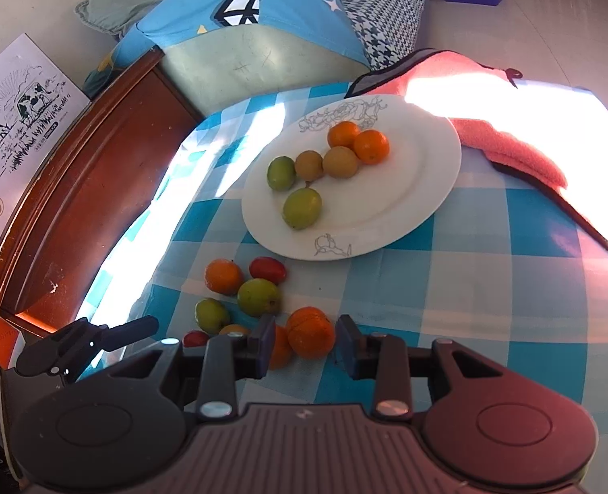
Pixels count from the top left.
Please estimate how far the pink towel located at (509, 141) lies from the surface at (464, 218).
=> 0.069 metres.
Camera distance of the white plate located at (420, 190)?
=> 0.205 metres.
Looking at this photo, what's the depth of the orange located at (311, 331)?
=> 0.171 metres.
Which is farther from the spot the photo was taken from, the pink towel located at (509, 141) or the surface at (471, 390)?
=> The pink towel located at (509, 141).
I'd like to know the distance between the white plate located at (420, 190) and the orange located at (311, 331).
=> 0.127 metres.
Is the surface at (113, 247) in excess of 0.2 metres from the lens?
=> Yes.
